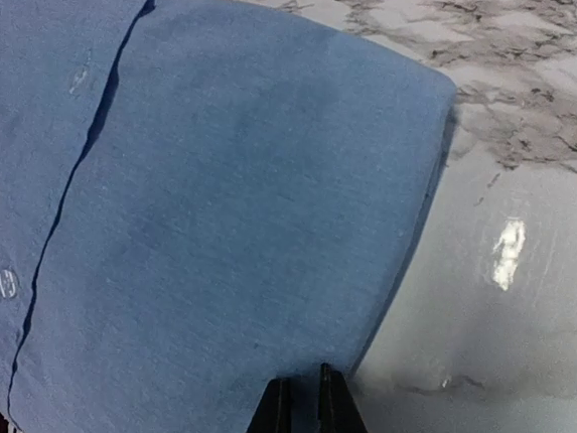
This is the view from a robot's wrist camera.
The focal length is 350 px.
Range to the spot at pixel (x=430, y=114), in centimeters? Depth: 10.5 centimeters.
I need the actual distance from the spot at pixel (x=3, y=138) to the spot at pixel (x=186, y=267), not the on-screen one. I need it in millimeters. approx 139 millimeters
